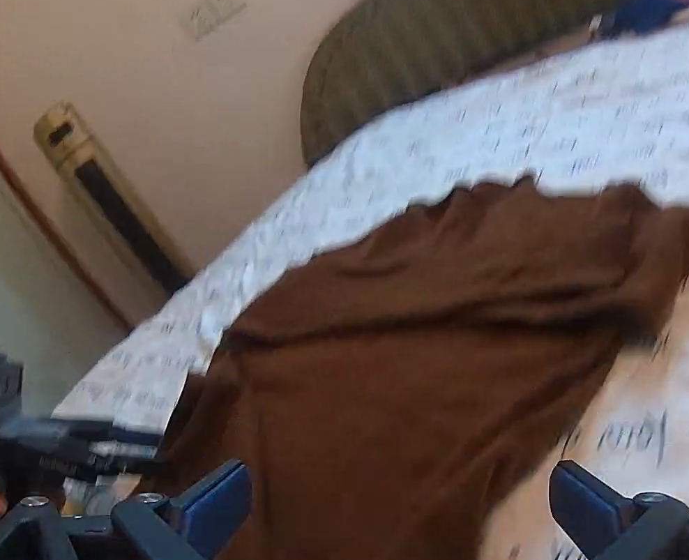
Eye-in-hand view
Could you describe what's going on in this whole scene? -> A brown garment is spread out on a bed covered with a pale sheet printed with dark writing. Behind it are a padded headboard, a plain wall and a tall cream-coloured appliance with a dark front. Parts of dark grippers with blue pads show along the bottom edge, and the view is tilted.
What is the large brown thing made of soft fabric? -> A garment, likely a sweater
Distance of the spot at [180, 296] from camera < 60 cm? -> no
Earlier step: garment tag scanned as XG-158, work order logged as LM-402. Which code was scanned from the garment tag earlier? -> The garment tag was scanned as XG-158.
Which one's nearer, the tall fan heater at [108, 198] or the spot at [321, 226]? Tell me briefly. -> The spot at [321, 226], by the look of it.
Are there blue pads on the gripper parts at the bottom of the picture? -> Yes, they're blue.
